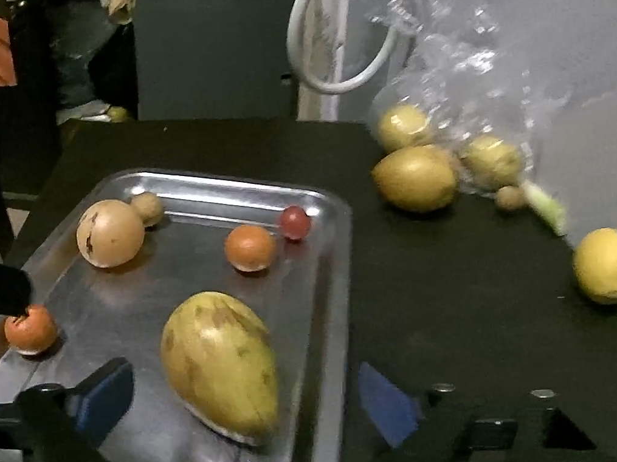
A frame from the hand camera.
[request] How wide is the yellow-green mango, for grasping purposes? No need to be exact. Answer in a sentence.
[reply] The real-world width of the yellow-green mango is close to 7 centimetres.
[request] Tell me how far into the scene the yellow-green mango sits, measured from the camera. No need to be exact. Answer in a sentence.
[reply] The camera is separated from the yellow-green mango by 19 centimetres.
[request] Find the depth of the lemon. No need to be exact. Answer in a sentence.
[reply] The distance from the camera to the lemon is 26 centimetres.
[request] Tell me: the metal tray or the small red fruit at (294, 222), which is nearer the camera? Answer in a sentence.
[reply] Of the metal tray and the small red fruit at (294, 222), nearest the camera position is the metal tray.
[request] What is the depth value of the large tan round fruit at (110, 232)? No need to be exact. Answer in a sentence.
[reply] Measured from the camera, the large tan round fruit at (110, 232) is 29 centimetres away.
